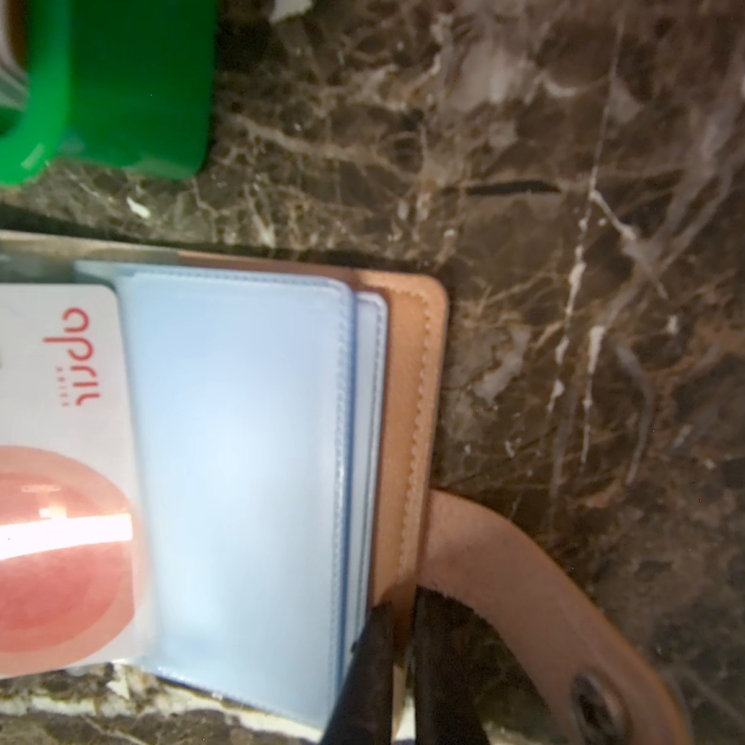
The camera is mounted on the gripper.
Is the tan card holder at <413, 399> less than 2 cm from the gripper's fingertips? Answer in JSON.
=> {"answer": false}
